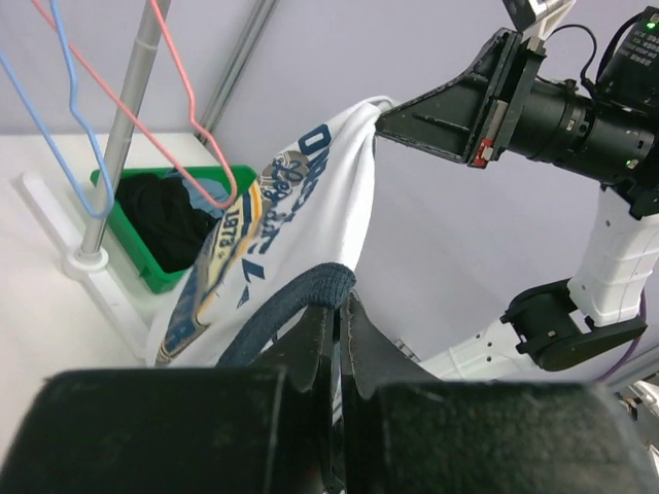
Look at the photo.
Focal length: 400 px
### Give the depth of point x=321, y=139 relative to the camera. In inches, please. Format: JSON
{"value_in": 11.8}

### Can you tell if point x=540, y=415 is more than 2 inches away from the camera? Format: JSON
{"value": false}

### From this vantage point, how far off is point x=545, y=64 in inches? Format: JSON
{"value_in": 26.2}

### Between point x=303, y=61 and point x=53, y=44, what's the distance in inches? Format: JSON
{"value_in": 18.0}

### How far is point x=303, y=61 from me, looking through this camera in inches? Format: JSON
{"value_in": 34.5}

### Please report the distance between the lens and point x=53, y=44. In inches, please. Format: JSON
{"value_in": 25.4}

### Estimate the camera's range to point x=588, y=116. In inches, please. Format: JSON
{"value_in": 11.8}

### please estimate depth for point x=142, y=321
In inches, please. Format: JSON
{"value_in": 22.9}

